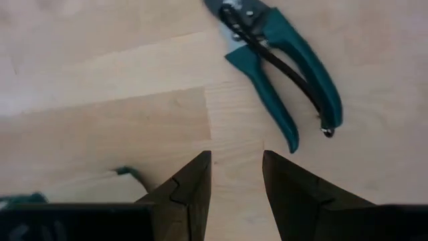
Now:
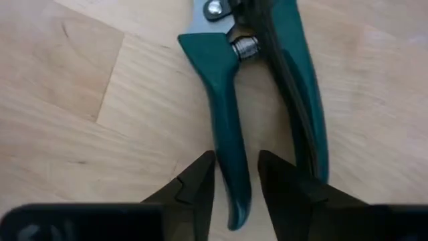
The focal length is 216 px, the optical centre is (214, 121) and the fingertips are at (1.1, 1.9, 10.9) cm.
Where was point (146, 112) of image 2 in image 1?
[233, 120]
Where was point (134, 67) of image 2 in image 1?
[215, 100]
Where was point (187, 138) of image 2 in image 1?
[261, 122]
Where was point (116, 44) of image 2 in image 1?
[202, 94]
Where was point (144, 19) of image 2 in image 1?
[209, 74]
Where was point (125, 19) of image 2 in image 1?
[200, 80]
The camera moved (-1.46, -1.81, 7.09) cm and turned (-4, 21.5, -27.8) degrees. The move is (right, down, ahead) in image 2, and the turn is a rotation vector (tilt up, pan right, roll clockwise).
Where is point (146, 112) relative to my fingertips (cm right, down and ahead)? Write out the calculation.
Match in image 1: (233, 120)
Lens distortion: small
Without the rotation = (233, 120) rotated by (4, -21.5, 27.8) degrees = (155, 94)
Shift in y = 94 - 112 = -18 px
Pixels from centre = 94 - 121 = -27 px
Depth = (focal length × move down - pixels from centre × move ahead) / shift = (216 × (-1.81) - (-27) × 7.09) / (-18) = (-390.96 - (-191.43)) / (-18) = -199.53 / (-18) = 11.1 cm
Right of the camera = (x - centre x) × depth / focal length = (146 - 214) × 11.1 / 216 = -3.5 cm
Down from the camera = (y - centre y) × depth / focal length = (112 - 121) × 11.1 / 216 = -0.5 cm
From the fingertips = (right, down, depth) - fingertips = (-3.5, -0.5, 11.1) - (1.1, 1.9, 10.9) = (-4.6, -2.4, 0.2) cm
Between the fingers? no
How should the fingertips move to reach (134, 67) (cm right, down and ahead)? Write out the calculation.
Match in image 1: (215, 100)
Lens distortion: small
Without the rotation = (215, 100) rotated by (4, -21.5, 27.8) degrees = (148, 66)
Shift in x = 148 - 134 = 14 px
Pixels from centre = 148 - 214 = -66 px
Depth = (focal length × move right - pixels from centre × move ahead) / shift = (216 × (-1.46) - (-66) × 7.09) / 14 = (-315.36 - (-467.94)) / 14 = 152.58 / 14 = 10.9 cm
Right of the camera = (x - centre x) × depth / focal length = (134 - 214) × 10.9 / 216 = -4.0 cm
Down from the camera = (y - centre y) × depth / focal length = (67 - 121) × 10.9 / 216 = -2.7 cm
From the fingertips = (right, down, depth) - fingertips = (-4.0, -2.7, 10.9) - (1.1, 1.9, 10.9) = (-5.1, -4.6, 0.0) cm
Between the fingers? no
